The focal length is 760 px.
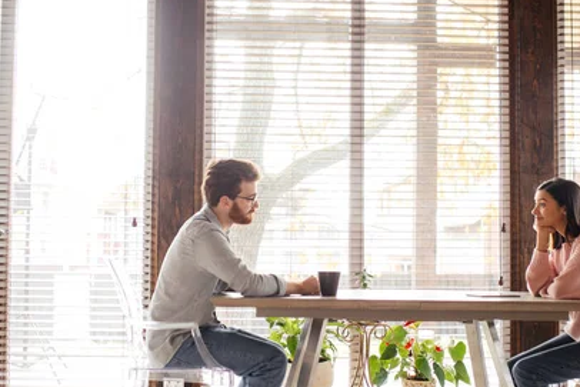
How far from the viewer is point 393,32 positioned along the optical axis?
13.6 feet

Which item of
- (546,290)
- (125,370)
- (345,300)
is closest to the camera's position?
(345,300)

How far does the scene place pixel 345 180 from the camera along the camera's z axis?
408 centimetres

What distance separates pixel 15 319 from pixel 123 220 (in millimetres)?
763

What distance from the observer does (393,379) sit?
3.75m

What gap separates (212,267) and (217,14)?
5.87 feet

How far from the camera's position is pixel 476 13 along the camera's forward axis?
4.17 meters

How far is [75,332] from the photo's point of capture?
3.97 metres

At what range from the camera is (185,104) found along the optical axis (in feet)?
13.2

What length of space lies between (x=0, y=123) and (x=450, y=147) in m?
2.42

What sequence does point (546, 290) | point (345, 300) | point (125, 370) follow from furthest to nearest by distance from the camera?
point (125, 370) > point (546, 290) > point (345, 300)

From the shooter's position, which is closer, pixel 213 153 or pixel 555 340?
pixel 555 340

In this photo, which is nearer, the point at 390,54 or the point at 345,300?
the point at 345,300

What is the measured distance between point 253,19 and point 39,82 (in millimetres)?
1203

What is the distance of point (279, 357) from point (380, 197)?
1.47 m

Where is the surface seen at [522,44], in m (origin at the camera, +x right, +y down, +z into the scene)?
(1.26, -0.81, 4.12)

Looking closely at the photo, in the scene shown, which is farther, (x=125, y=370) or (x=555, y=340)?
(x=125, y=370)

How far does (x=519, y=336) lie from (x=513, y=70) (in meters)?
1.44

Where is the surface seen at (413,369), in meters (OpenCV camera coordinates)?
(0.60, 0.85, 3.64)

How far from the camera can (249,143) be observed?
406cm

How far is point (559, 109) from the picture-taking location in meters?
4.16

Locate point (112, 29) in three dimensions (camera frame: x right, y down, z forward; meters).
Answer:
(-0.97, -0.89, 4.14)

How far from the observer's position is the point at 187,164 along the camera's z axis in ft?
13.2
